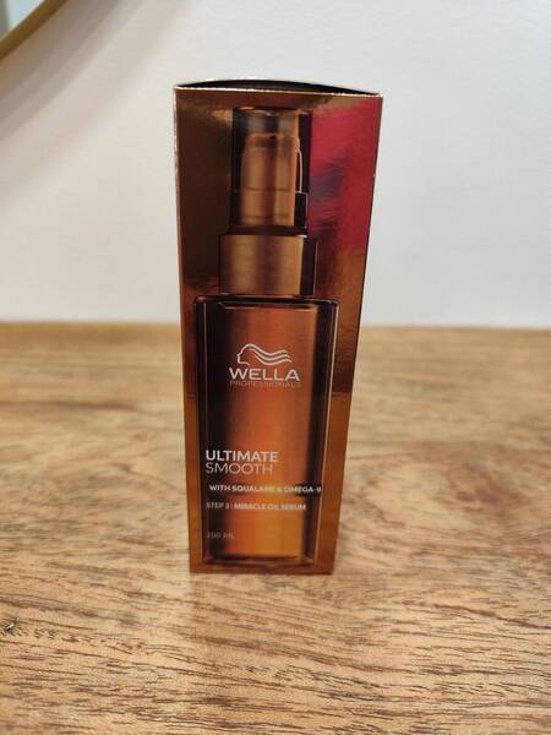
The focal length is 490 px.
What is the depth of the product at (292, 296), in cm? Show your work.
Edge pixels: (277, 80), (277, 571)
Real size ≈ 17.9 cm
Apparent size = 571 - 80 = 491 px
Depth = focal length * real size / apparent size = 490 * 17.9 / 491 = 17.9 cm
